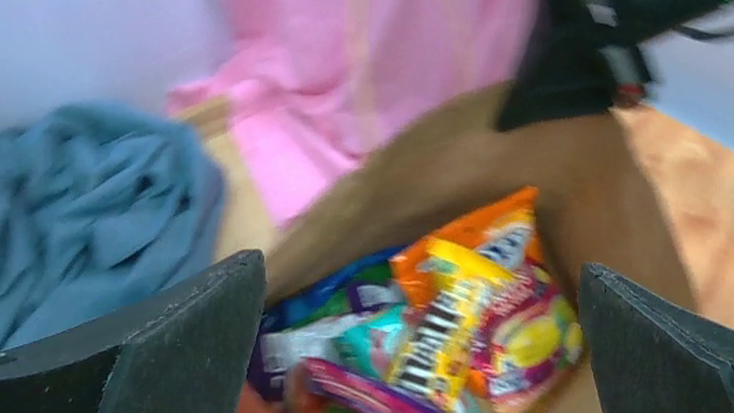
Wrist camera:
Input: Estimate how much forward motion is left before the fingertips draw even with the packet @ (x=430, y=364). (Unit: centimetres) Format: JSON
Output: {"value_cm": 7.4}
